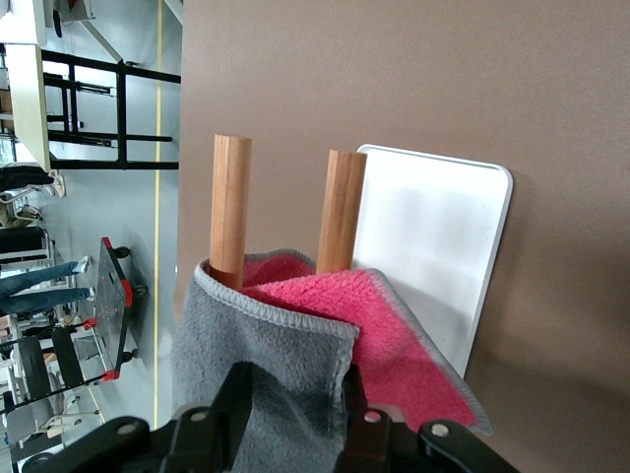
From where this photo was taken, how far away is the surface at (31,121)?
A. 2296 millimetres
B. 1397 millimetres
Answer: B
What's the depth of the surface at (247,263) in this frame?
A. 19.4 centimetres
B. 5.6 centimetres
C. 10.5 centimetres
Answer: A
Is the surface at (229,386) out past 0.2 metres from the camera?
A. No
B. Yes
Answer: A
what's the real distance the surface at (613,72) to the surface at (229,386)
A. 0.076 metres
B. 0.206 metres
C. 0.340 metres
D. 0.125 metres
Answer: B
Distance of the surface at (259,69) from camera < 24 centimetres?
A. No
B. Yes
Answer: A
